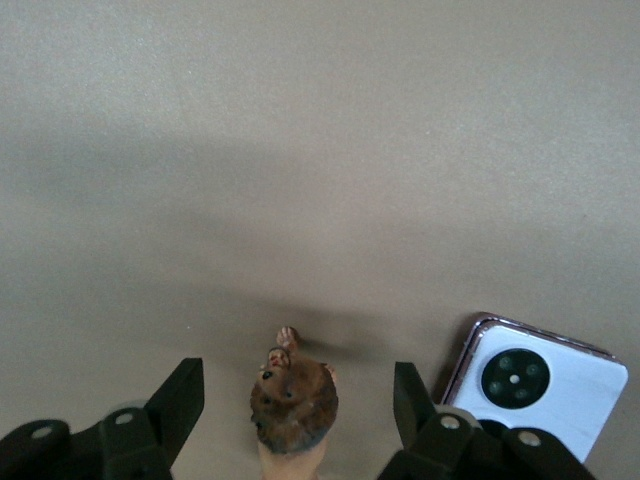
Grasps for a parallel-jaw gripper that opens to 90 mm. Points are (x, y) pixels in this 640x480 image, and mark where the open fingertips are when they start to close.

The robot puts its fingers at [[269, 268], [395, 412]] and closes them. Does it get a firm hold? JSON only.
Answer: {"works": false, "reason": "slips"}

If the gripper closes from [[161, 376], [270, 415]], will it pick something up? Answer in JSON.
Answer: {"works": false, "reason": "finger_hits_object"}

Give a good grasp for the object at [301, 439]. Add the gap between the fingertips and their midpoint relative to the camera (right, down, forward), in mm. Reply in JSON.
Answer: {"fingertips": [[238, 357], [367, 385]], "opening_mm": 54, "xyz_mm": [-8, 53, 160]}

